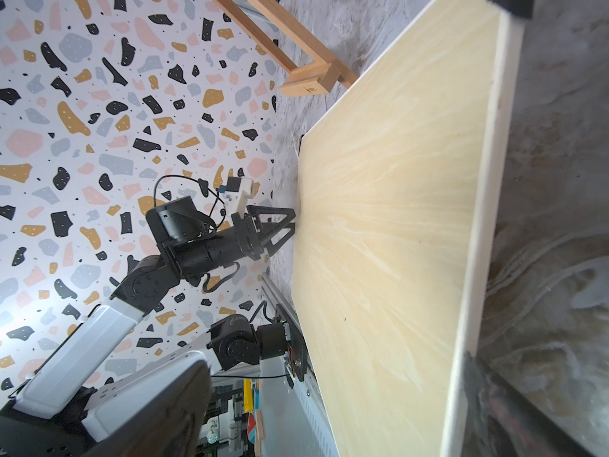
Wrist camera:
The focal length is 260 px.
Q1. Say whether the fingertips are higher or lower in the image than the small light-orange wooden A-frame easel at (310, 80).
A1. lower

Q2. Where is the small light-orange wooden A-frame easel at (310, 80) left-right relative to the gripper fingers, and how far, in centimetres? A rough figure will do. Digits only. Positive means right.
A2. -4

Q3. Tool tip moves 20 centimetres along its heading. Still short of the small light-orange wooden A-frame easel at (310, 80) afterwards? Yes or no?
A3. yes

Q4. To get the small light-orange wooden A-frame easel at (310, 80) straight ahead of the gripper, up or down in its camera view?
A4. up

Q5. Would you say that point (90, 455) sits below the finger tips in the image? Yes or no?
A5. yes

